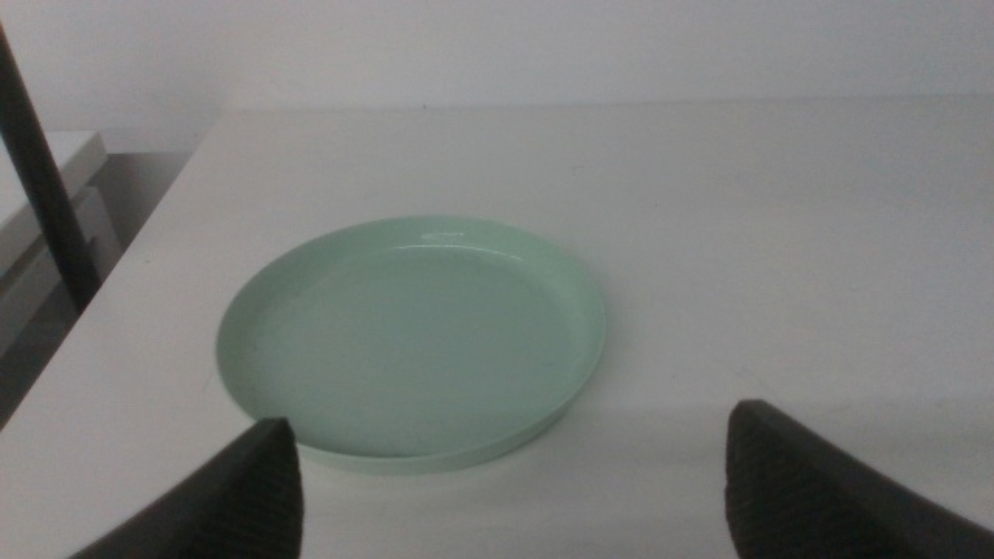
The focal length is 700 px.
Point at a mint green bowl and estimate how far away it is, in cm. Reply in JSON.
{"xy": [413, 337], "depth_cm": 34.5}
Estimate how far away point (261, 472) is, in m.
0.100
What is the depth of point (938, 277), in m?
0.381
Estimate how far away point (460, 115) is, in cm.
59.7
